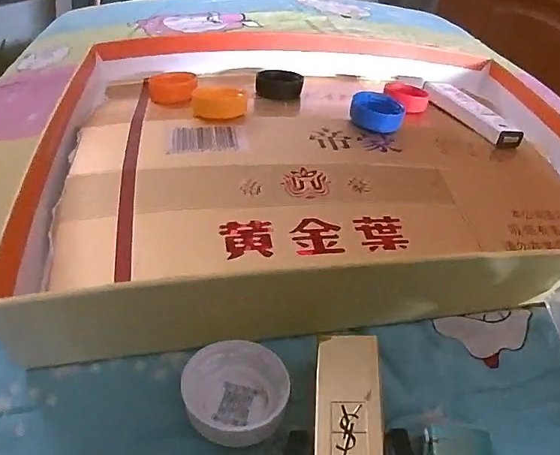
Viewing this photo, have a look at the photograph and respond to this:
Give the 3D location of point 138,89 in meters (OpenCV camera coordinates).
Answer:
(-0.093, -0.092, 0.283)

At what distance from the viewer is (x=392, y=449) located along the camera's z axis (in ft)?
0.327

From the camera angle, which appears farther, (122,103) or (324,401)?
(122,103)

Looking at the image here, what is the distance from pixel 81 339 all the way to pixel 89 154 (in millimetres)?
109

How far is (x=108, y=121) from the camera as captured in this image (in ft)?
0.780

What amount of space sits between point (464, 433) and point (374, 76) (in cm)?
27.4

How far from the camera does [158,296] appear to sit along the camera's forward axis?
122 millimetres

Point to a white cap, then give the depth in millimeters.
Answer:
[236, 394], 119 millimeters

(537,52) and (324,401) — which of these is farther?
(537,52)

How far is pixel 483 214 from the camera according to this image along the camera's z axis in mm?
208

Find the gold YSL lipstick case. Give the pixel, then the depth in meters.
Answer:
(346, 439), 0.105 meters

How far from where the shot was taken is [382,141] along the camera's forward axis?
240 mm

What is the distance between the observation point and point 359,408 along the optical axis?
111 mm

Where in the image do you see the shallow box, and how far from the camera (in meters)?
(281, 326), 0.142 meters

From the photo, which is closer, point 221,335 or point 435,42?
point 221,335

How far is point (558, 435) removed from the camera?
0.121 metres

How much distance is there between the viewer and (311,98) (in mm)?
286

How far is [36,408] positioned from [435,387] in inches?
5.01

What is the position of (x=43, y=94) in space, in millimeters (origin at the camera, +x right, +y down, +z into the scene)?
(-170, -102, 291)

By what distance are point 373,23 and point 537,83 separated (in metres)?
0.197
